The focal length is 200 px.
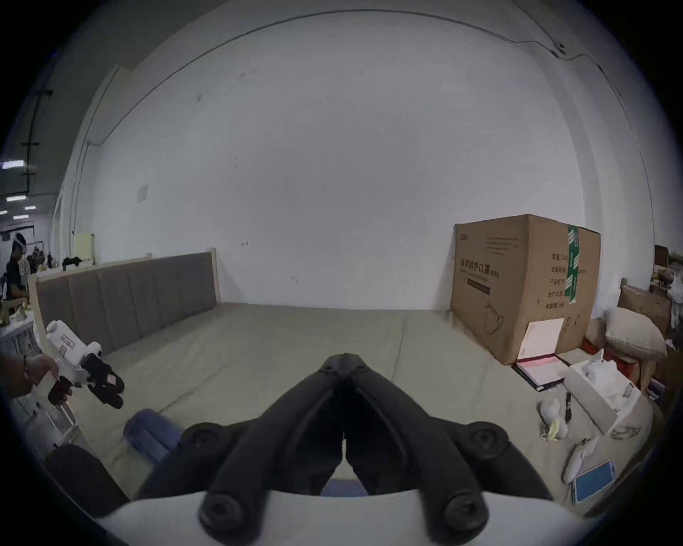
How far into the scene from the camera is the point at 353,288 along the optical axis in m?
1.137

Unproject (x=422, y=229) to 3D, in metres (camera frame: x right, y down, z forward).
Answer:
(0.442, -0.241, 1.037)

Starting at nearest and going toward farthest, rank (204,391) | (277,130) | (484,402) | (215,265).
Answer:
(484,402), (204,391), (277,130), (215,265)

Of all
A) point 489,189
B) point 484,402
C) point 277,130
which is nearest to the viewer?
point 484,402

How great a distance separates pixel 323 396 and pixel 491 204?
1321mm

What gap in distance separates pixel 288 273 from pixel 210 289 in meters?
0.560

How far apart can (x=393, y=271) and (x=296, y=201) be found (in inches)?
26.87

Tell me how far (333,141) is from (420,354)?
1.162 metres

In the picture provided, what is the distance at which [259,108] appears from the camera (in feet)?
3.348

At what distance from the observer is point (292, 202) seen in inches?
43.47

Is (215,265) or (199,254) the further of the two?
(215,265)

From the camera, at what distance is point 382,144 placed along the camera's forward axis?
984 mm

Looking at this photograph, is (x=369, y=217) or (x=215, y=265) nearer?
(x=369, y=217)

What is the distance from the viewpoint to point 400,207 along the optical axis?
1034 mm

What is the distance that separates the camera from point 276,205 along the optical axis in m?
1.118

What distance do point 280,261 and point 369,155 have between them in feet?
2.637

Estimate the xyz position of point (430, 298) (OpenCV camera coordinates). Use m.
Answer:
(0.512, 0.144, 1.089)

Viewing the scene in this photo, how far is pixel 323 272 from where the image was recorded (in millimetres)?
1144

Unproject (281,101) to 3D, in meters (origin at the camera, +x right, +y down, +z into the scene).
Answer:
(-0.404, -1.162, 0.997)

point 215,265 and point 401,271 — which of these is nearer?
point 401,271

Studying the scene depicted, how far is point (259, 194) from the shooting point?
1.121m

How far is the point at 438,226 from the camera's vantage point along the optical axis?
1.022 meters

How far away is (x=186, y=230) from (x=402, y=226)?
1.522 meters
